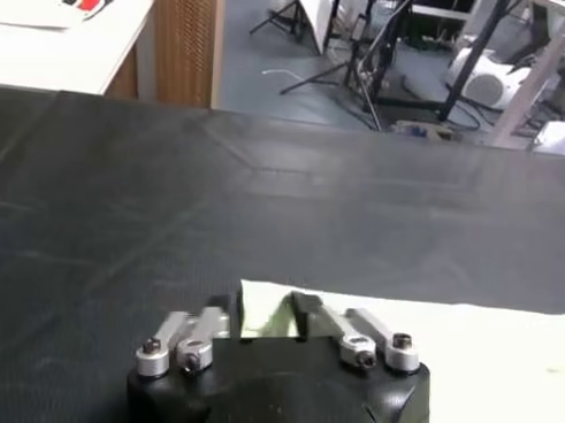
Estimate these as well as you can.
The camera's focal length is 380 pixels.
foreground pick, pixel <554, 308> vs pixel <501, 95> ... Pixel <554, 308>.
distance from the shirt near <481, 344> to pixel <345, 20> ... 124.9 inches.
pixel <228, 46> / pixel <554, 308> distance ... 109.3 inches.
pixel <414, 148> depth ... 16.0 inches.
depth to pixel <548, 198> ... 15.3 inches.
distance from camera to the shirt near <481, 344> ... 10.3 inches.
